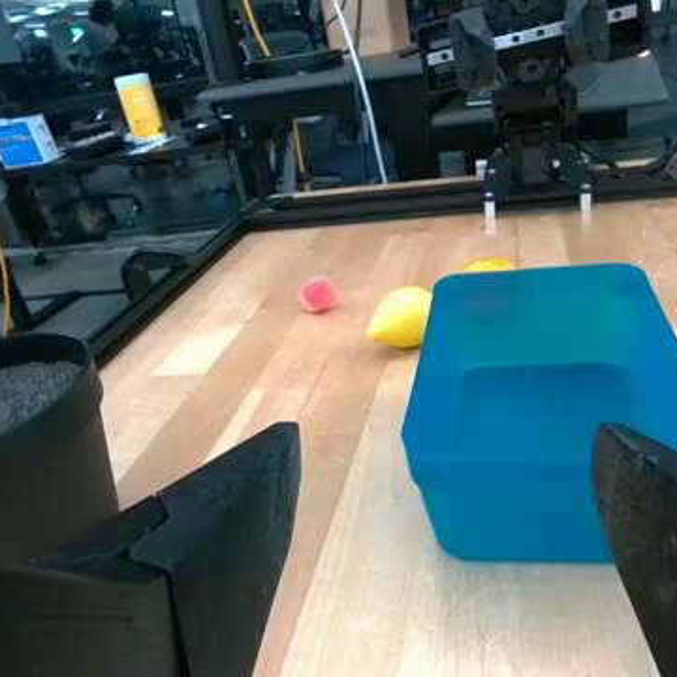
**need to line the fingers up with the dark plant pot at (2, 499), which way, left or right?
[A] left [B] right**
[A] left

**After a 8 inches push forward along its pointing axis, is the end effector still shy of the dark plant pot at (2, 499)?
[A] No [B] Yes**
[A] No

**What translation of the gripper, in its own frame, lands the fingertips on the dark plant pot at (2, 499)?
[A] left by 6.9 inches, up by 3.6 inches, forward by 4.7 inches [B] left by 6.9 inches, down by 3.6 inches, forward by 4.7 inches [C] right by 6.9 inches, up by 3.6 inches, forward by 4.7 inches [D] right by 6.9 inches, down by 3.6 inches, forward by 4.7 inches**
[B] left by 6.9 inches, down by 3.6 inches, forward by 4.7 inches

